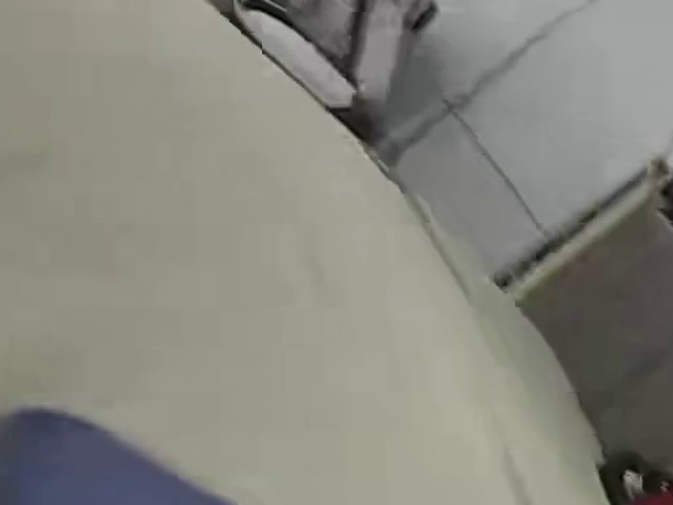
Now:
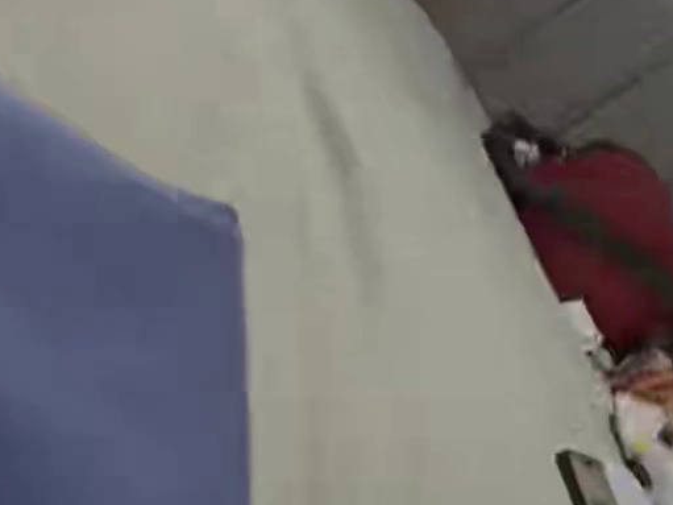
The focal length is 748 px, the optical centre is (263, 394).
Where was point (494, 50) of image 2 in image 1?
[609, 391]
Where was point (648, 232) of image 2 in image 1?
out of view
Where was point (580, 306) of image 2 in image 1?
out of view
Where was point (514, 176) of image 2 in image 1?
out of view
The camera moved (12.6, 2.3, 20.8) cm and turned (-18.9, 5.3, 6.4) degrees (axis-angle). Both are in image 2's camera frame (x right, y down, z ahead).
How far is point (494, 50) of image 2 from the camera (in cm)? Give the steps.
Same point in image 1: (609, 391)
Lens distortion: too large to triangulate
Depth by eye ≈ 95.1 cm
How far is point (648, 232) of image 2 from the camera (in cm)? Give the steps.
Same point in image 1: out of view, so can't triangulate
Depth by eye ≈ 70.3 cm
